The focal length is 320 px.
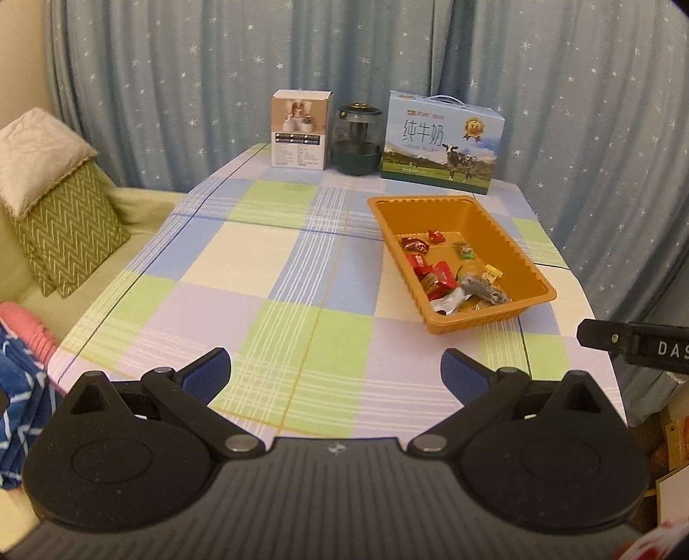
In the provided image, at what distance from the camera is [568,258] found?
1.068 metres

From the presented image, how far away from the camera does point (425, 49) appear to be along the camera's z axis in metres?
0.653

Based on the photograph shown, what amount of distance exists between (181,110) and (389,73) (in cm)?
69.9

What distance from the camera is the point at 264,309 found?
0.420 m

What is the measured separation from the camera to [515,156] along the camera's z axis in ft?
2.657

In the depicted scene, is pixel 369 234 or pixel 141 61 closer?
pixel 369 234

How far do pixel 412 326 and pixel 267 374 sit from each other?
0.637ft

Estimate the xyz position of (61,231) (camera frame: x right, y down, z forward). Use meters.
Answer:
(-0.919, -0.140, 0.778)

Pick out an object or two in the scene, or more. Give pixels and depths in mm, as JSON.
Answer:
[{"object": "product photograph", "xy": [300, 130], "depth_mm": 706}, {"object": "lid", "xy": [359, 109], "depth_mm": 668}]

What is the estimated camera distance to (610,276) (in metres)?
0.940

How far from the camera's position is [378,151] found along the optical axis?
72.6 cm

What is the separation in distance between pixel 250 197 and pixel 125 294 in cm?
33.1

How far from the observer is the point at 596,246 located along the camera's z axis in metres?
0.961

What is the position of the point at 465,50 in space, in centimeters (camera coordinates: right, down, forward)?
(35.6, -61.2, 67.7)

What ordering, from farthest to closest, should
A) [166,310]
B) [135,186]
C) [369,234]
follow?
[135,186] → [369,234] → [166,310]

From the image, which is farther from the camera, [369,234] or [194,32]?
[194,32]

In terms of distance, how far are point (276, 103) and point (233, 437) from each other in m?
0.752

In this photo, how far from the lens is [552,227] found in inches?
36.20
